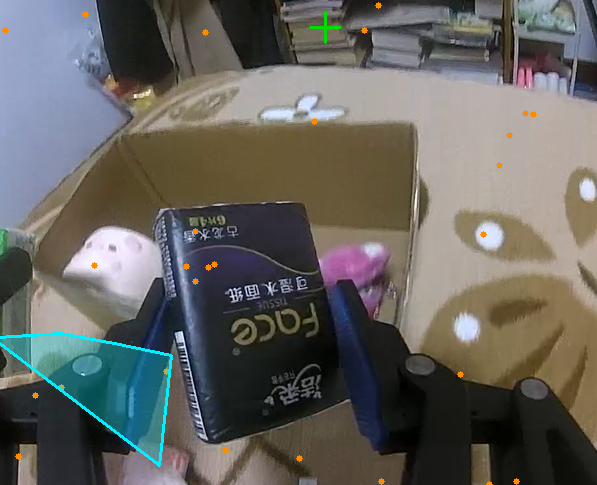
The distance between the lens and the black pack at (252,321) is 106 millimeters.
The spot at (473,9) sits 922 millimeters from the camera.
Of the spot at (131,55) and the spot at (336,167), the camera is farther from the spot at (131,55).
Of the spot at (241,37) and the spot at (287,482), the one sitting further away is the spot at (241,37).
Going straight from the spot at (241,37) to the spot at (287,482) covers 1212 millimeters.
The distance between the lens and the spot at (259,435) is 248 millimeters.
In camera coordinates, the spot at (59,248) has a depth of 261 millimeters.
